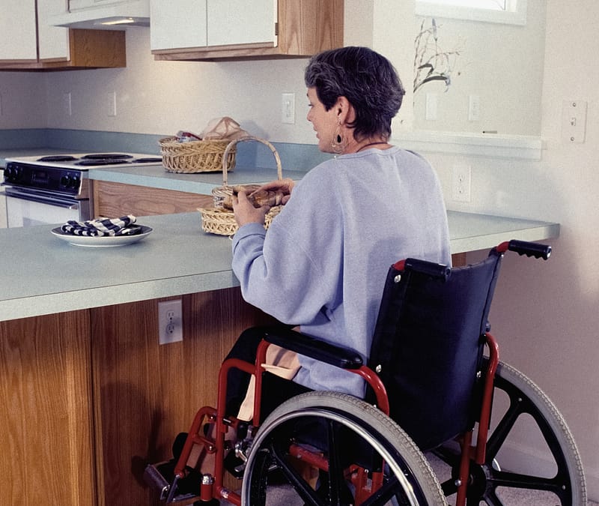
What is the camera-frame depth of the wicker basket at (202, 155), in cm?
322.7
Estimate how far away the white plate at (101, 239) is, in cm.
179.9
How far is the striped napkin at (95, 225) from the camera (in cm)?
183.5
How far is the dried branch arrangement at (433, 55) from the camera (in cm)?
359.4
